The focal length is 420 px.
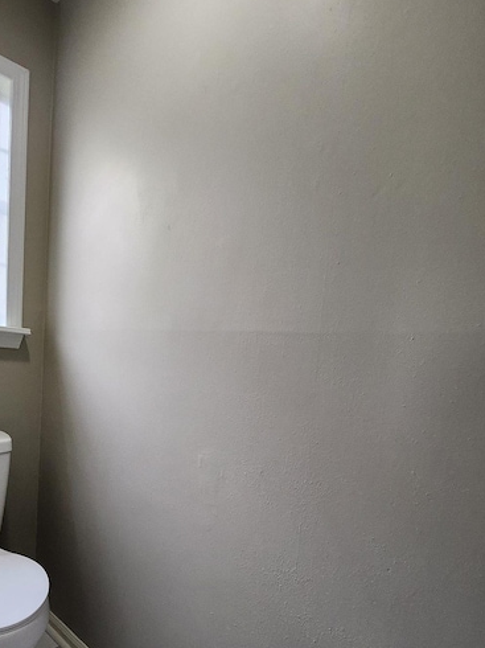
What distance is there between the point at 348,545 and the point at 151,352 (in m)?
0.75

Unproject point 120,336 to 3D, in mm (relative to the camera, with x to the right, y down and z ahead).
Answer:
(-391, 56, 1353)

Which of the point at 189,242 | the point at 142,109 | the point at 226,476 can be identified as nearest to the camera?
the point at 226,476

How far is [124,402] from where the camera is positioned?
131 centimetres

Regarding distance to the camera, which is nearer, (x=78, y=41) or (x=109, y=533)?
(x=109, y=533)

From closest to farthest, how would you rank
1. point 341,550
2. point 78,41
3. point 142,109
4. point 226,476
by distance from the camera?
point 341,550
point 226,476
point 142,109
point 78,41

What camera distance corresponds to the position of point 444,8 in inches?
33.6

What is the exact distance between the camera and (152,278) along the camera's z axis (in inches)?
50.2

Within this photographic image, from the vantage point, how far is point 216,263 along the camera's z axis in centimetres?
112

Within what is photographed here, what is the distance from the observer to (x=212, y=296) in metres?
1.11

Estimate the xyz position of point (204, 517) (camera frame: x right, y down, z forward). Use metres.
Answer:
(-0.10, 0.51, 1.02)

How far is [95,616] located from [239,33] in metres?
1.77

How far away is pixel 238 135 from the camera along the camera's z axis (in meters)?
1.13

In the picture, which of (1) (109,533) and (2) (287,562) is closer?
(2) (287,562)

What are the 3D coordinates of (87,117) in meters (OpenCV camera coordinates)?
(-0.54, -0.69, 1.63)

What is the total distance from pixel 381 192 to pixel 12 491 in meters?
1.66

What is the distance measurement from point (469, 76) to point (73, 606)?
1873 millimetres

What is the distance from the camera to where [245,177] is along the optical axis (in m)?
1.09

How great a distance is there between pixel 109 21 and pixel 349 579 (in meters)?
1.80

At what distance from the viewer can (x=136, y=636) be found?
1.14 metres

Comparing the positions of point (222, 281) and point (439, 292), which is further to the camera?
point (222, 281)

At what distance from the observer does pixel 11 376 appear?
1619mm

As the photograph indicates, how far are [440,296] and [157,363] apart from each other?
29.8 inches
